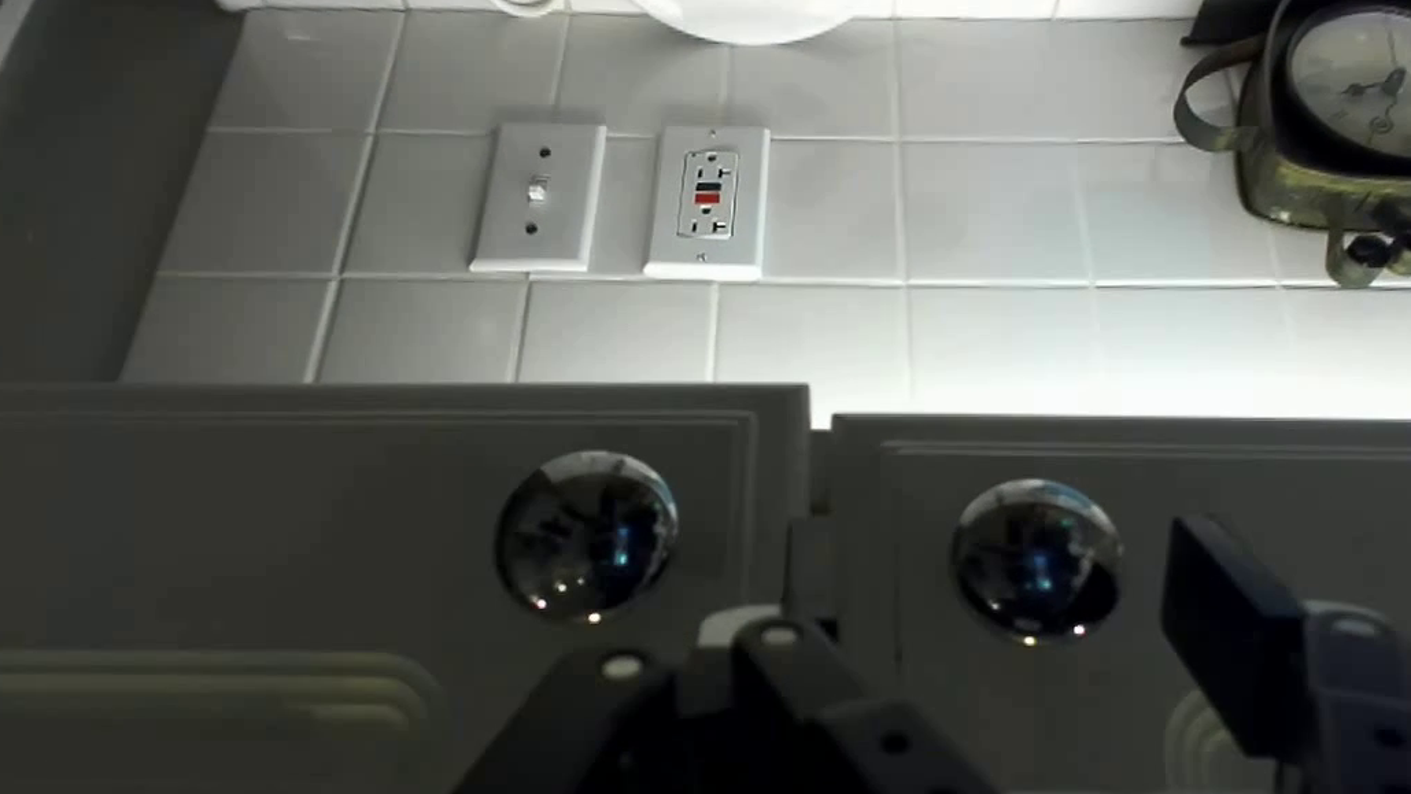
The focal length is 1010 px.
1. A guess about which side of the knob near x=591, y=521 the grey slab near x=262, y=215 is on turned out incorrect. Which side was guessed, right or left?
Right
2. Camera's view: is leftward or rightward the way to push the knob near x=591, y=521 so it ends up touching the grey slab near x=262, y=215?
Leftward
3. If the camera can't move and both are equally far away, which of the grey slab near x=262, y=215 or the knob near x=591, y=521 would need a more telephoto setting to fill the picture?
The knob
